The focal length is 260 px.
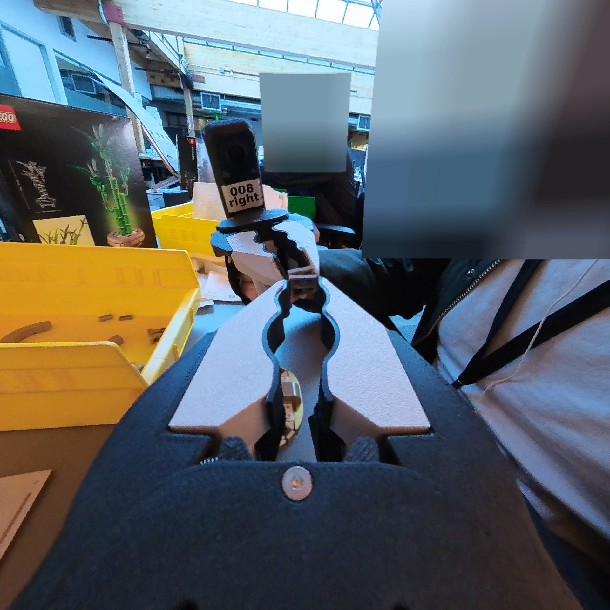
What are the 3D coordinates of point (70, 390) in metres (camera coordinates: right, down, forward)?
(-0.183, 0.067, 0.200)

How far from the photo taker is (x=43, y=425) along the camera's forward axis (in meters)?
0.22

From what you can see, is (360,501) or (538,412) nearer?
(360,501)

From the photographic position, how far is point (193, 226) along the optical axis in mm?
543

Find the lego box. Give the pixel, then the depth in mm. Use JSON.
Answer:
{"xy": [72, 171], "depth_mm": 378}

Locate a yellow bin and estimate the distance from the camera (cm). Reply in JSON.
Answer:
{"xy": [92, 284], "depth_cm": 35.4}

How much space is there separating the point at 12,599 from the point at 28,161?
450 millimetres

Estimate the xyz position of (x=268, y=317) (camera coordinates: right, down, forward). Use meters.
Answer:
(-0.015, 0.005, 0.102)

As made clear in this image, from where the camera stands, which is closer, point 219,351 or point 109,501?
point 109,501

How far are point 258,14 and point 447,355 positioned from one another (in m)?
6.75

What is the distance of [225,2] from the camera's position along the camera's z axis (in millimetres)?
4413

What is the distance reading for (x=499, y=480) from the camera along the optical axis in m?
0.05

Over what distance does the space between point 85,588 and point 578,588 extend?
0.26 metres

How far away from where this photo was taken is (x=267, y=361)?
83mm

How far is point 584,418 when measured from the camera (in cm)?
19.0

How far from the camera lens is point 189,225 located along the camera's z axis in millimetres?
544

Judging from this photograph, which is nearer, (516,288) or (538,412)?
(538,412)

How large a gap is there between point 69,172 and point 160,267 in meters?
0.20

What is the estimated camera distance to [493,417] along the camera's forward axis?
25.7cm
